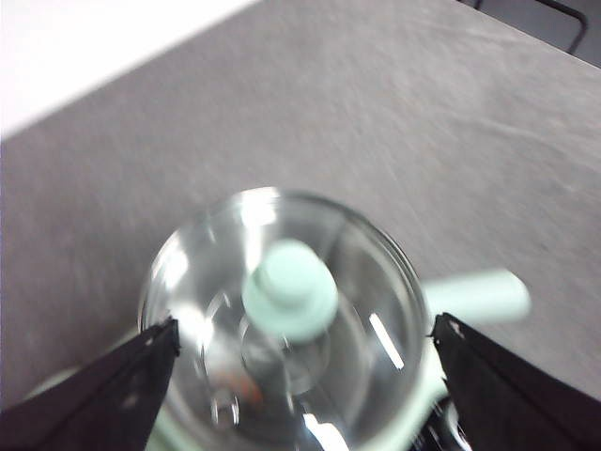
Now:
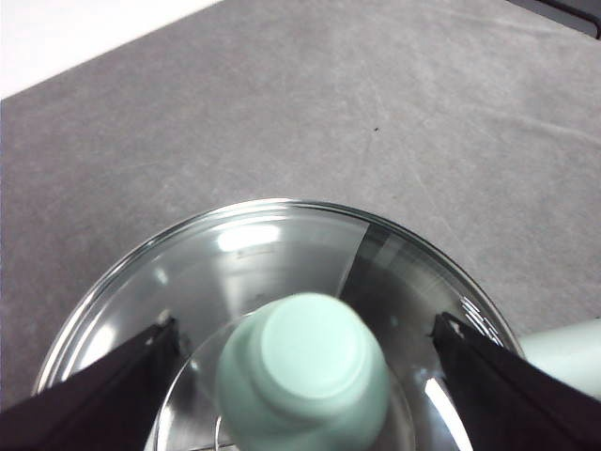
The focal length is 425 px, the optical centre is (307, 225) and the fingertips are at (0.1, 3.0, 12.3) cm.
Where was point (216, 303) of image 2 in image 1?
[239, 259]
